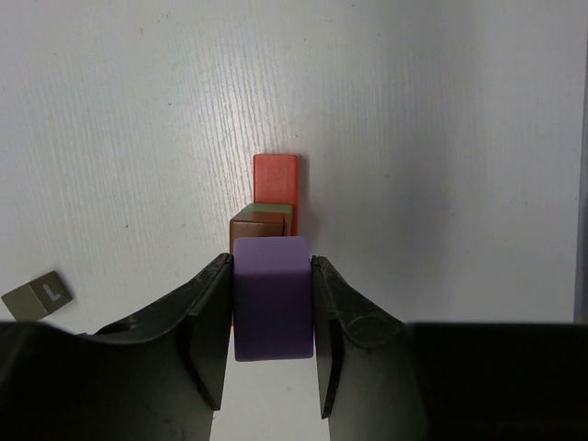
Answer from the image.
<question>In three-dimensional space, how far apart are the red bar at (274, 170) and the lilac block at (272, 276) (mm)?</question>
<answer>120 mm</answer>
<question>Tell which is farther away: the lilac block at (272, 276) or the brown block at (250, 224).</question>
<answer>The brown block</answer>
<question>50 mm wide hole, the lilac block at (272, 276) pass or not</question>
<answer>Yes</answer>
